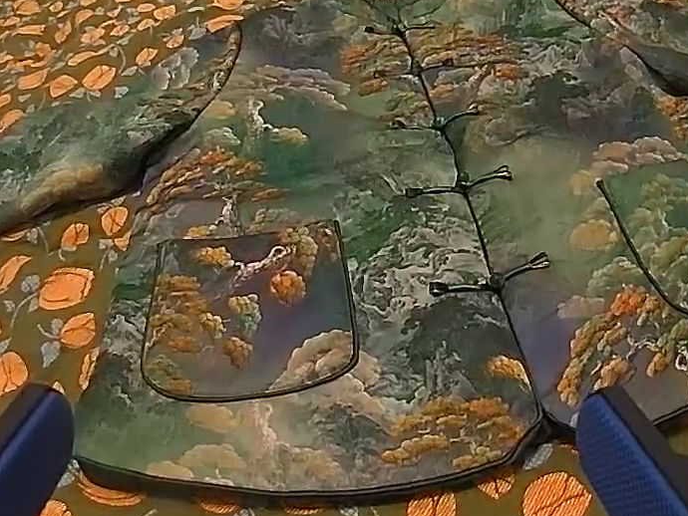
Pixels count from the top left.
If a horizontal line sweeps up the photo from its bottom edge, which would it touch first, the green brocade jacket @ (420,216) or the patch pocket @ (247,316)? the patch pocket
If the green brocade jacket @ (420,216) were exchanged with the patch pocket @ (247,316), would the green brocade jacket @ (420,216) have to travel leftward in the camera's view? yes
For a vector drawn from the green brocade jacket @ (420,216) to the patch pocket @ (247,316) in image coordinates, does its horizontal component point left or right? left
